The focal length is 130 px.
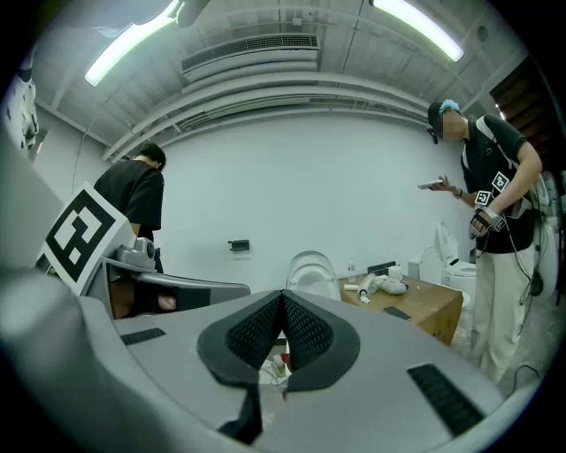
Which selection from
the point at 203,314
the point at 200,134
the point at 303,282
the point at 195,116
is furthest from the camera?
the point at 200,134

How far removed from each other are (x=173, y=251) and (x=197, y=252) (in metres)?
0.328

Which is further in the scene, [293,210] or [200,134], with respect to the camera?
[200,134]

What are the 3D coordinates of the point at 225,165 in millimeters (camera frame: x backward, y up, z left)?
(-1265, 627, 603)

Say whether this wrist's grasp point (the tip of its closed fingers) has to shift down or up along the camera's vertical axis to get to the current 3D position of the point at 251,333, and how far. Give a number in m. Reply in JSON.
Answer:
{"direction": "down", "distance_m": 0.018}

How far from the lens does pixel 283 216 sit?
119.6 centimetres

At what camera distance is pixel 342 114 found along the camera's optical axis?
1.301 m

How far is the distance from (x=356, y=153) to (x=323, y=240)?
102.1 cm

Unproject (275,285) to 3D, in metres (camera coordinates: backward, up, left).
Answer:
(-1.127, -0.533, 0.071)

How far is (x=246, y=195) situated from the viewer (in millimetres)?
1226

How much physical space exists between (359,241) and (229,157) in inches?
61.62

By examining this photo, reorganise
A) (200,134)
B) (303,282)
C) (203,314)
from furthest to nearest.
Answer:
1. (200,134)
2. (303,282)
3. (203,314)

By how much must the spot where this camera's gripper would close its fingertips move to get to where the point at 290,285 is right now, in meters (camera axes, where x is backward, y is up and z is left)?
(-0.780, -0.366, -0.056)

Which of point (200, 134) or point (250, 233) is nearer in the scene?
point (250, 233)

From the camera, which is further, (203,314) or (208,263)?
(208,263)

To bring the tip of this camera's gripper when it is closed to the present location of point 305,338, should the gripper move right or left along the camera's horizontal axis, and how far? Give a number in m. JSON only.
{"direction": "right", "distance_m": 0.023}

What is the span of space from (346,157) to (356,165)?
13.9 centimetres

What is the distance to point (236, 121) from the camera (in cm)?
124.8

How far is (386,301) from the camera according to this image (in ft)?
1.933

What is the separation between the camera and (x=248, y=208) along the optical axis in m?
1.212

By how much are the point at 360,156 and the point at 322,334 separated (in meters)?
1.645

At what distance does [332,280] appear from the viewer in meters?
0.854

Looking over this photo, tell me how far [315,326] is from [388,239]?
1.480m

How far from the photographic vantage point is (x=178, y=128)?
115.7 centimetres

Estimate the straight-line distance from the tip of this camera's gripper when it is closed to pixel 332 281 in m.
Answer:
0.887

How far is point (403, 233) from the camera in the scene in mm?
1124

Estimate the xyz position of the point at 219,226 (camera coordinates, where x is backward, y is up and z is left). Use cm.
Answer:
(-120.0, -0.4, 60.8)
